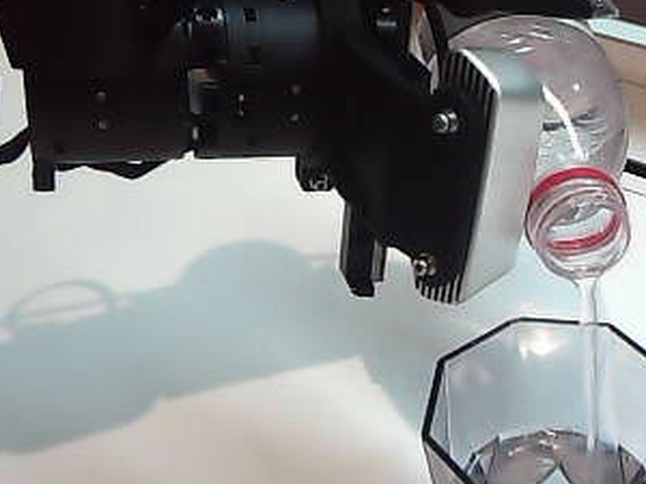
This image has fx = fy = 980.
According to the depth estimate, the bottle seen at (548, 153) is 0.277 meters from the camera.
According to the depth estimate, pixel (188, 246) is 0.546 meters from the camera.
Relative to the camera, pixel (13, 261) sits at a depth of 0.554 meters.
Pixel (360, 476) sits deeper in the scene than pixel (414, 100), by 0.127 meters.
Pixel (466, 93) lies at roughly 0.262 meters from the camera.
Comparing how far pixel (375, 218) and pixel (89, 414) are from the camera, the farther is pixel (89, 414).
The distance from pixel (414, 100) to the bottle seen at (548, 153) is 0.042 meters.
